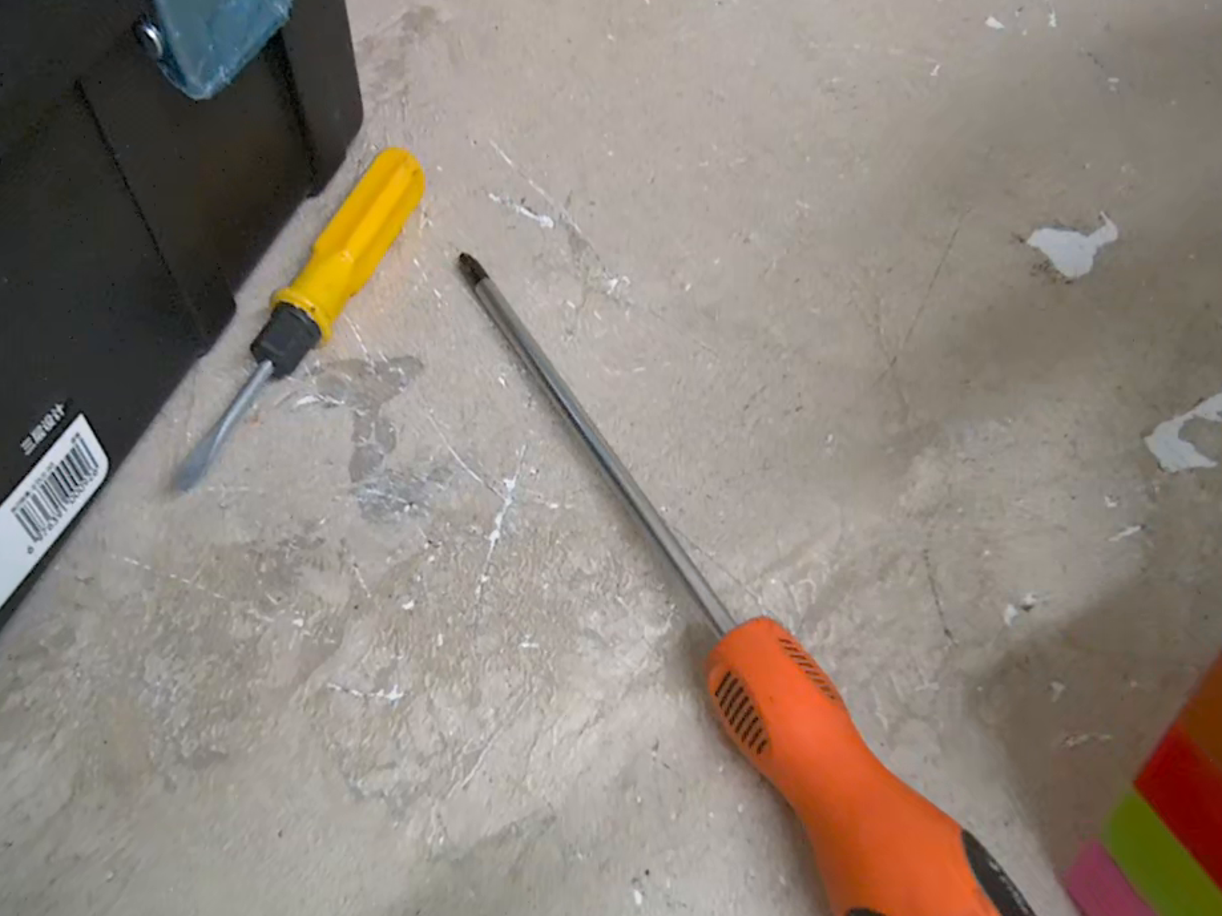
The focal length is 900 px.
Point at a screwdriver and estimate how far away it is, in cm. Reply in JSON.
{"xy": [374, 214], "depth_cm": 27.3}
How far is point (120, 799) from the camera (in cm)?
20.6
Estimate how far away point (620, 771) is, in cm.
20.7
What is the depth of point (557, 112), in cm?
31.6
